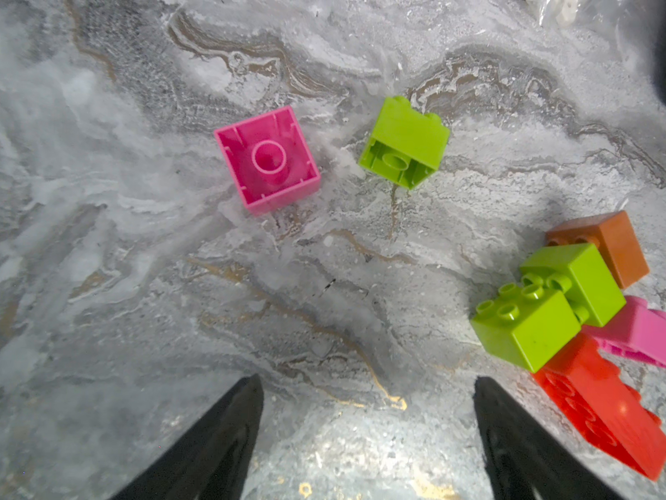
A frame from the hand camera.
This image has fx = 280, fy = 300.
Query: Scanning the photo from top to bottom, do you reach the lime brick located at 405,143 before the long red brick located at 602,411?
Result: Yes.
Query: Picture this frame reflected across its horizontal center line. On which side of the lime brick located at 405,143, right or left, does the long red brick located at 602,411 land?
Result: Right.
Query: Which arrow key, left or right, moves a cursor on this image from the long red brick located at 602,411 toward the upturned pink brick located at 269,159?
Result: Left.
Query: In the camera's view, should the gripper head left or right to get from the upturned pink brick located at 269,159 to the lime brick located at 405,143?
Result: Right.
